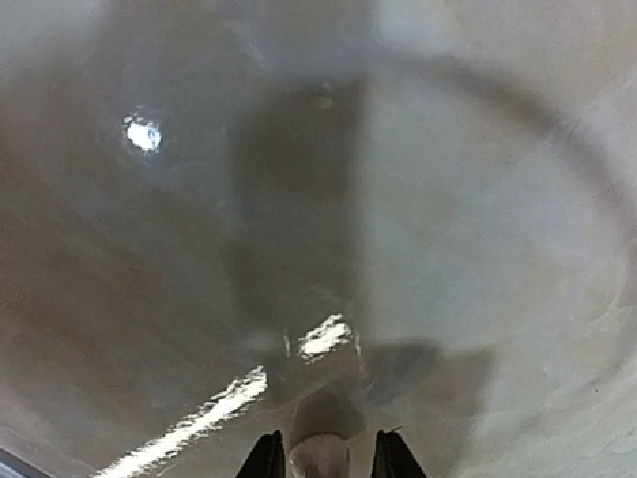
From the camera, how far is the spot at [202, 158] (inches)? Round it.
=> The camera is 3 inches from the spot at [202, 158].
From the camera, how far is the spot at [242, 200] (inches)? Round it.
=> The camera is 3 inches from the spot at [242, 200].
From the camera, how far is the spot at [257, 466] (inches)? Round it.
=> The camera is 3 inches from the spot at [257, 466].
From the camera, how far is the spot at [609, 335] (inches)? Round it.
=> The camera is 4 inches from the spot at [609, 335].
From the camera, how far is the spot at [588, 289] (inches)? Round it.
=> The camera is 3 inches from the spot at [588, 289].
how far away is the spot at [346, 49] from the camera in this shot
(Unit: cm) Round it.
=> It's 6 centimeters away.
